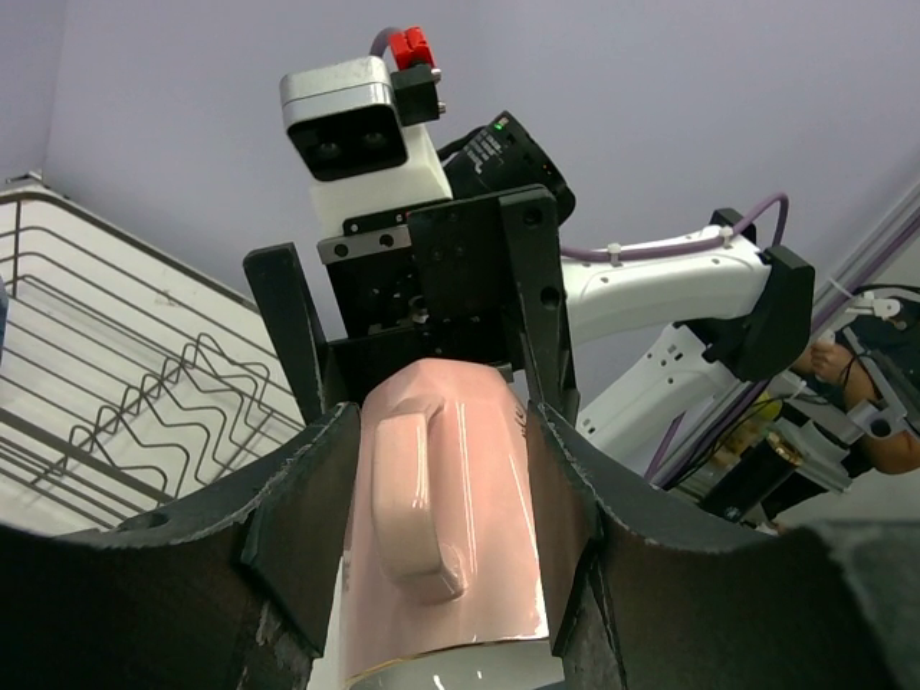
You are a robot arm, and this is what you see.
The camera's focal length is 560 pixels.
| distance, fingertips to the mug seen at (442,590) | 4.0 centimeters. |
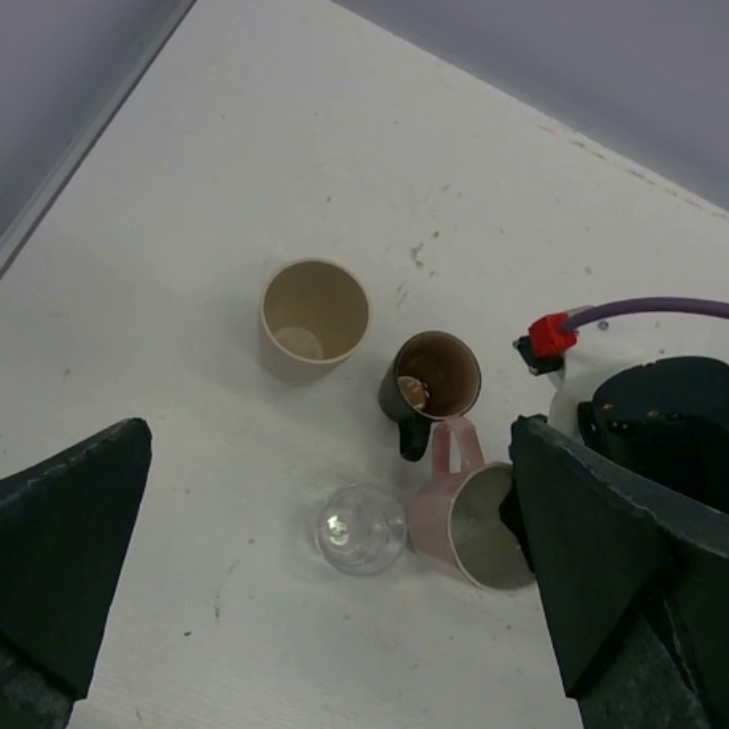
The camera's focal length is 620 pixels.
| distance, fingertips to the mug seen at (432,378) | 38.0 centimeters. |
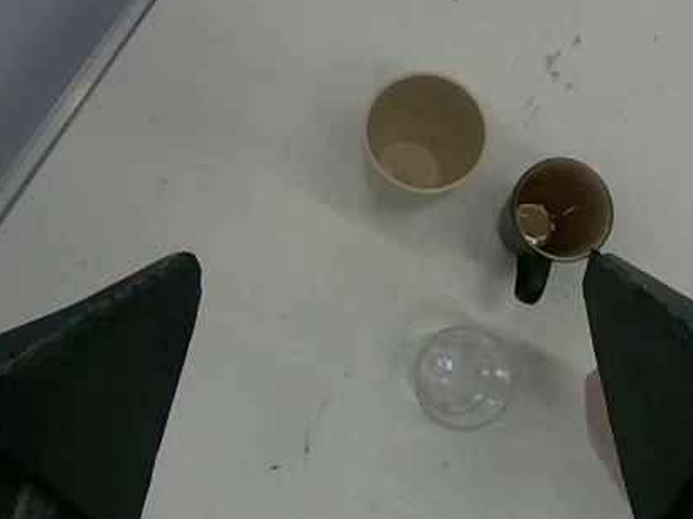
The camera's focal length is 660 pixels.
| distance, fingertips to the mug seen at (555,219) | 36.6 centimeters. |
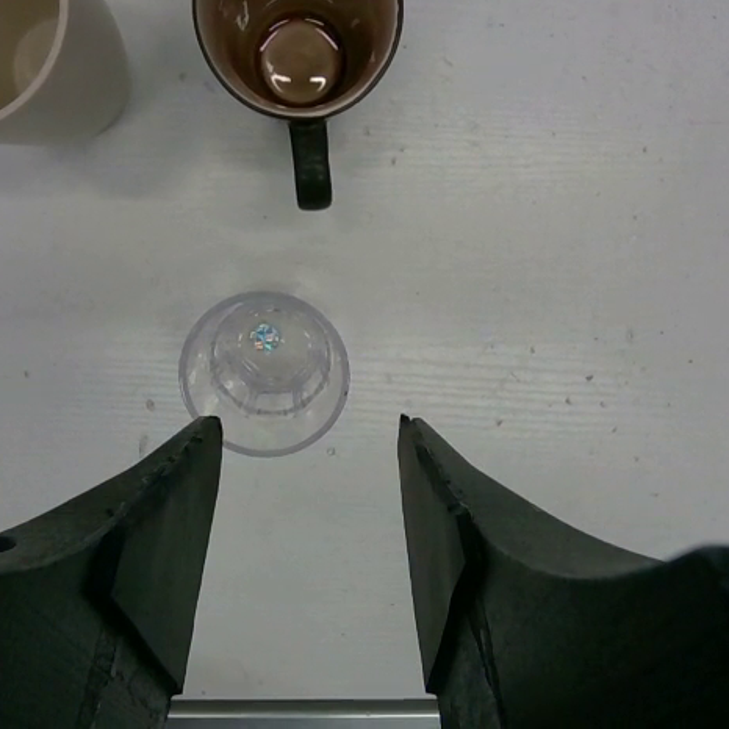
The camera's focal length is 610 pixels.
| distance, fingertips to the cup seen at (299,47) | 19.9 centimeters. |
